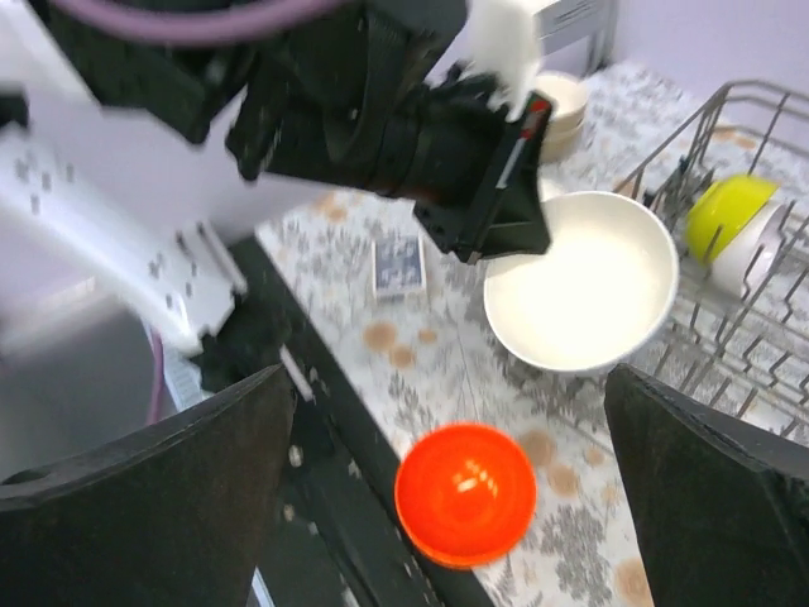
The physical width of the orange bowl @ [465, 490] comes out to 114 mm.
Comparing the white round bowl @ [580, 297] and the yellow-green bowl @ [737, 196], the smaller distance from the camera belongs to the white round bowl.
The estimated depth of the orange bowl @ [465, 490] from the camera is 463 mm.
